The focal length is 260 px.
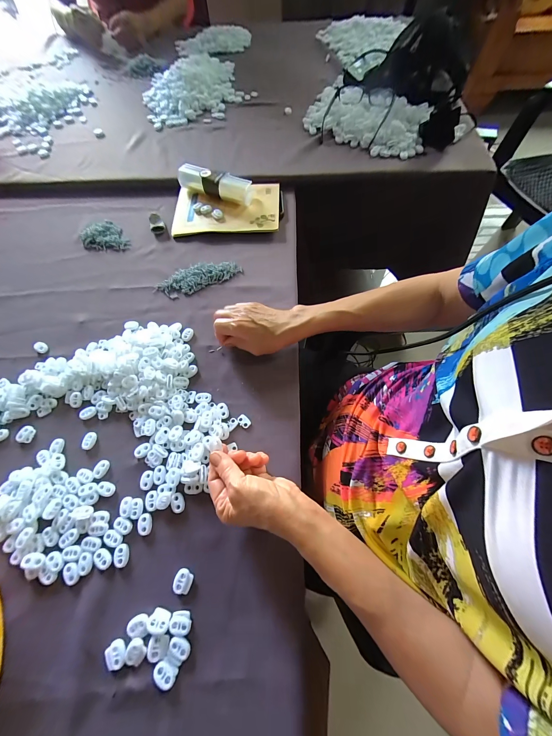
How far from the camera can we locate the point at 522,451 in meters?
0.153

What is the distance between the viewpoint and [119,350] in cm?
39.1

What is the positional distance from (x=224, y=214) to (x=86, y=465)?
0.487 meters

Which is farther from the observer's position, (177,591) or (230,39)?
(230,39)

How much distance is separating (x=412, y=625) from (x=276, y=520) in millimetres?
133

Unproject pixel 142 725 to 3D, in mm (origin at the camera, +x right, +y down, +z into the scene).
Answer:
(-122, 327, 237)

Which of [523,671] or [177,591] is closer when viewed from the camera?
[523,671]

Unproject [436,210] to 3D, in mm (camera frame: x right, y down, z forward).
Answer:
(366, -359, 589)

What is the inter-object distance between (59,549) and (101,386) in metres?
0.201

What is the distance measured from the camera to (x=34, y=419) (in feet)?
1.208

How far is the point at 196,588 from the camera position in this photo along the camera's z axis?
28.1 centimetres

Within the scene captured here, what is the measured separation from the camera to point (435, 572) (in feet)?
0.724

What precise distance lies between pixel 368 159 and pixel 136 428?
0.690 metres

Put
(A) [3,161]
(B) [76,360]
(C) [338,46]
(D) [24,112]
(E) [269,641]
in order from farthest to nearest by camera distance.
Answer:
(C) [338,46] > (D) [24,112] > (A) [3,161] > (B) [76,360] > (E) [269,641]

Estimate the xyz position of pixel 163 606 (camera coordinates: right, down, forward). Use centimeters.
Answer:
(-12.0, 25.4, 27.6)

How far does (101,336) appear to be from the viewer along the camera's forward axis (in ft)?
1.386

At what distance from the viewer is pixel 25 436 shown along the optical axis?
356 millimetres

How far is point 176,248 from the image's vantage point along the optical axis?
1.634 feet

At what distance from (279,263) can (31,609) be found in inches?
21.89

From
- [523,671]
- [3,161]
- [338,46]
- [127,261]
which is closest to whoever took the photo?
[523,671]

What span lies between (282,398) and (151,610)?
272 millimetres

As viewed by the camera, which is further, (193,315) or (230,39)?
(230,39)

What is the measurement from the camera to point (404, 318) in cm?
35.6
